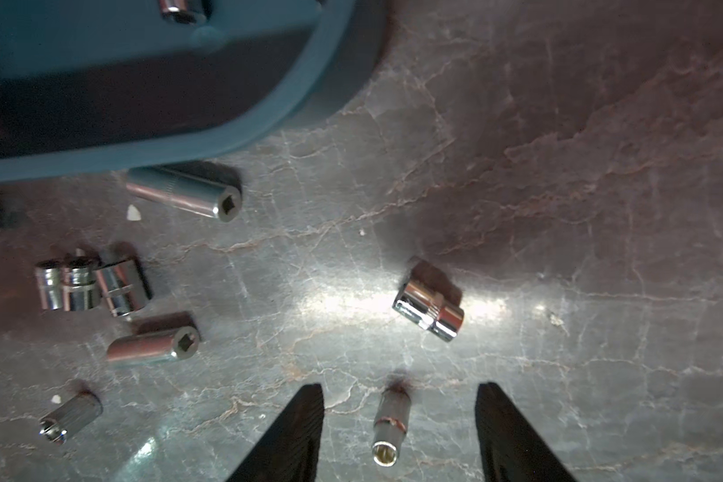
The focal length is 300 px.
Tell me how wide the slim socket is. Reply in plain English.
It measures about 16 mm.
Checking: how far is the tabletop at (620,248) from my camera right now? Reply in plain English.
I'd estimate 123 mm.
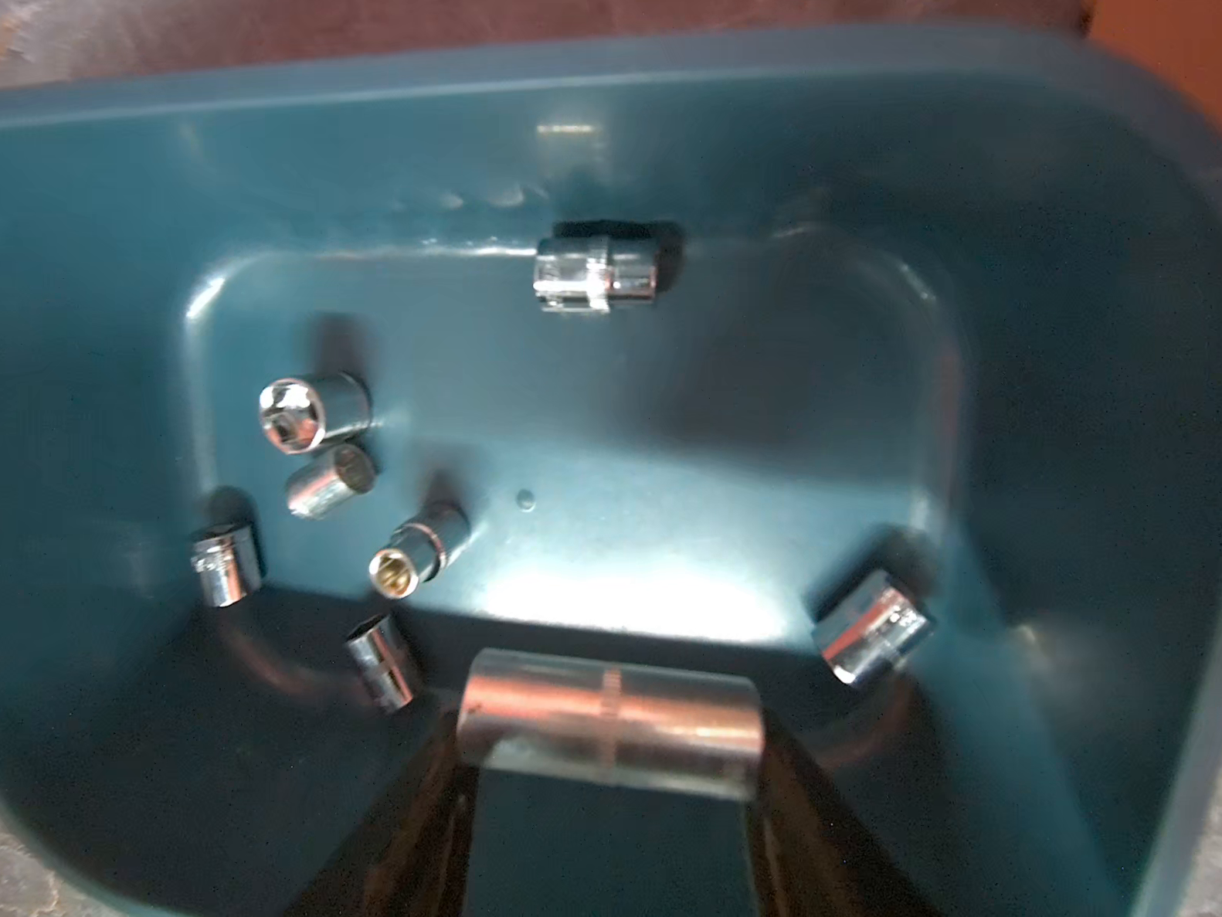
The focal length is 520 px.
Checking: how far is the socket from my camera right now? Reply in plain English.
I'd estimate 82 mm.
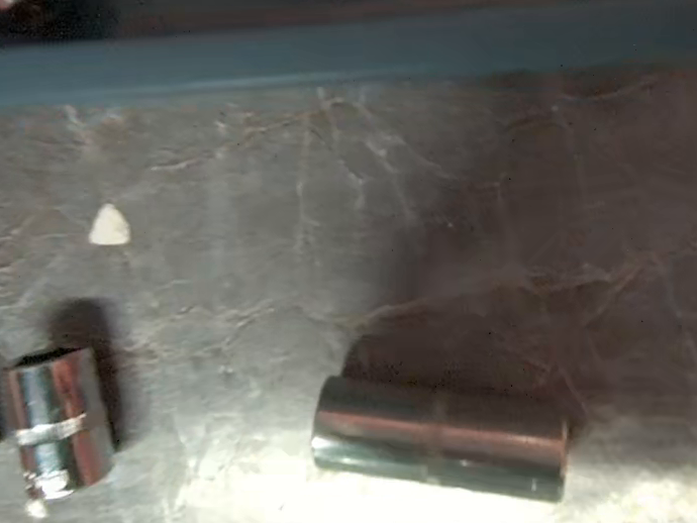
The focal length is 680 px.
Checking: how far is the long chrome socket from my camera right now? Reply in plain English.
I'd estimate 132 mm.
